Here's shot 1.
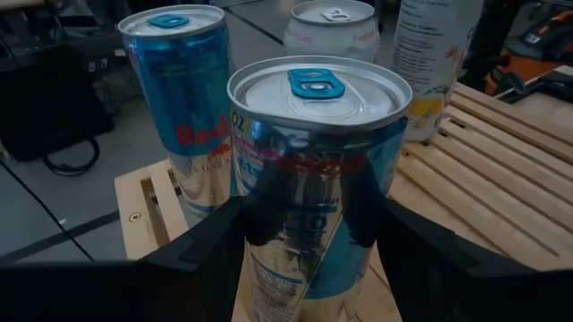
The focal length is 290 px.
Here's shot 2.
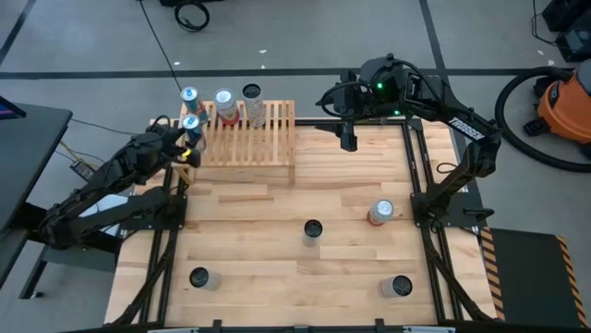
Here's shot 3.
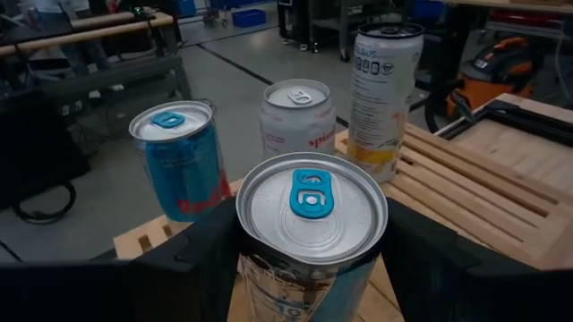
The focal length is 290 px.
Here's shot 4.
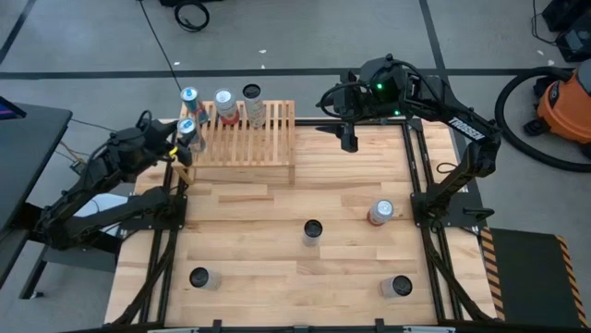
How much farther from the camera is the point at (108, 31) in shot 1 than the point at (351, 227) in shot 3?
2.06 meters
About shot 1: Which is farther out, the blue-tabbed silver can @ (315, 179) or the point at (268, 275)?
The point at (268, 275)
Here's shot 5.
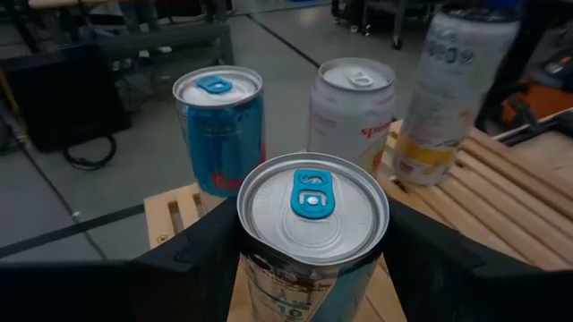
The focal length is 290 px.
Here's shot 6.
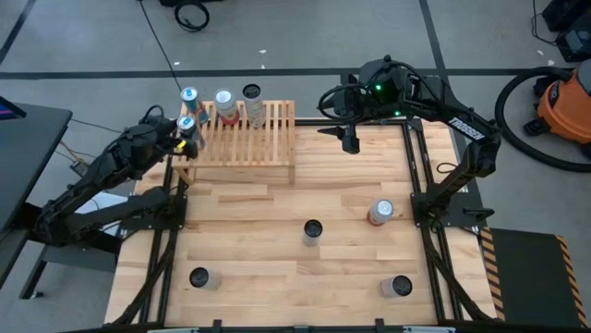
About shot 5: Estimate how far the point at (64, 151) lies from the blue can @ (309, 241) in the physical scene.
2.14 meters
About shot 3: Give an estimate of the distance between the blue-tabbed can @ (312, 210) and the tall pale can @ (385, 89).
0.19 meters
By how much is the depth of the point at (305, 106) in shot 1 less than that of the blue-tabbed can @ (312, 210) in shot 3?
0.02 meters
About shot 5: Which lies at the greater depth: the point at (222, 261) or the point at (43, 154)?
The point at (43, 154)
